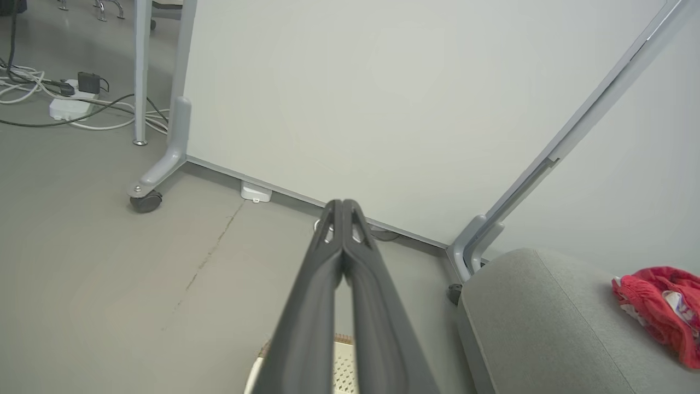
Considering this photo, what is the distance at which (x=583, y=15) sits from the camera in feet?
1.911

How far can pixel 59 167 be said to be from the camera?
66.1 cm

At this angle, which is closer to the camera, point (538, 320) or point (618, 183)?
point (538, 320)

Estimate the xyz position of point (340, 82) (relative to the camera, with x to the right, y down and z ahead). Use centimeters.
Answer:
(-2.3, -27.0, 67.5)

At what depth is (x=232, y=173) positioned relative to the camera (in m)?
0.821

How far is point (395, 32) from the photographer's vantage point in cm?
61.4

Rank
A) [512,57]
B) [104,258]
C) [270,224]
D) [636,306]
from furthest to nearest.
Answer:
[270,224]
[512,57]
[104,258]
[636,306]

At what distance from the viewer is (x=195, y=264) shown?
61.5 cm

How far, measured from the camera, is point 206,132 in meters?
0.751

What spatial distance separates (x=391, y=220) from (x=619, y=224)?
81.6 cm

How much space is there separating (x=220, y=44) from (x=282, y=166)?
34.8 cm

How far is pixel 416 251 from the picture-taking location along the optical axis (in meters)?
1.009

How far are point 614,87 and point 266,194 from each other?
103.1 cm

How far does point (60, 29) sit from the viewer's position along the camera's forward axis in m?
1.331

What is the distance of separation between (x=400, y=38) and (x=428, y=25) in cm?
6.8

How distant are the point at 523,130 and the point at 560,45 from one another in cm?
21.9

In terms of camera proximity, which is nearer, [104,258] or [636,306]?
[636,306]

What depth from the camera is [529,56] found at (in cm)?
63.5

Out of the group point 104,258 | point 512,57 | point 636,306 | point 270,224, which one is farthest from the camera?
point 270,224

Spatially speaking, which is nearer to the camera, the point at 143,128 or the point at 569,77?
the point at 569,77

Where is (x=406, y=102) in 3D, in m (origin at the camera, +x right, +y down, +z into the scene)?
(0.148, -0.226, 0.699)

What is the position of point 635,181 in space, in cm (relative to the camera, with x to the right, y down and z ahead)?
(91.6, -2.3, 81.2)

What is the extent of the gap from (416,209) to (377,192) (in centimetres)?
15.3
